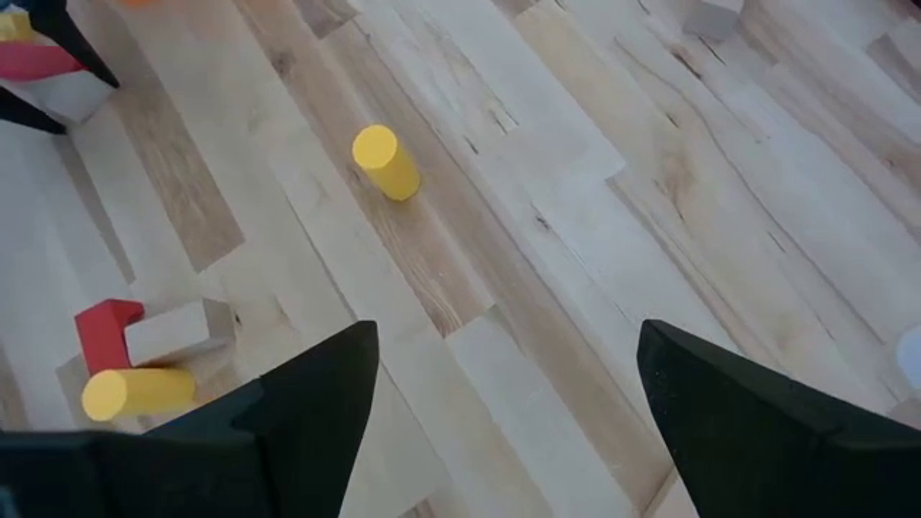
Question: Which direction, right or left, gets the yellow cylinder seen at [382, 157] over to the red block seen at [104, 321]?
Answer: left

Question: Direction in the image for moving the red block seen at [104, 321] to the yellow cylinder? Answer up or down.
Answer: up

